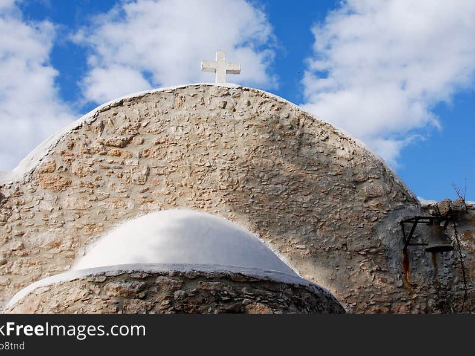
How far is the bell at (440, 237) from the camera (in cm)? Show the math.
Opposite edges: (424, 249), (453, 249)
True size ~ 31.7 cm
Apparent size = 453 - 424 = 29 px
Focal length ~ 630 px
Distance from the camera = focal length * true size / apparent size = 630 * 31.7 / 29 = 688.7 cm
